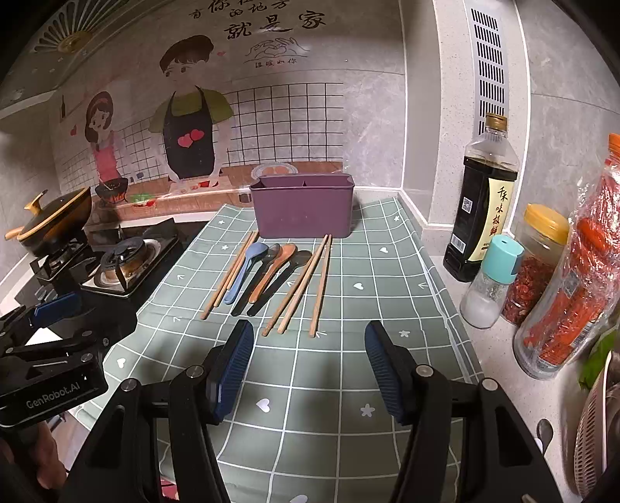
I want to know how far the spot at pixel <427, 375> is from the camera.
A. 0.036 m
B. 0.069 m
B
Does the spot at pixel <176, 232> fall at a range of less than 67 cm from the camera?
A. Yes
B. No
A
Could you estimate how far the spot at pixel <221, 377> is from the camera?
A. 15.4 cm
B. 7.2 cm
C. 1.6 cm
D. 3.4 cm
B
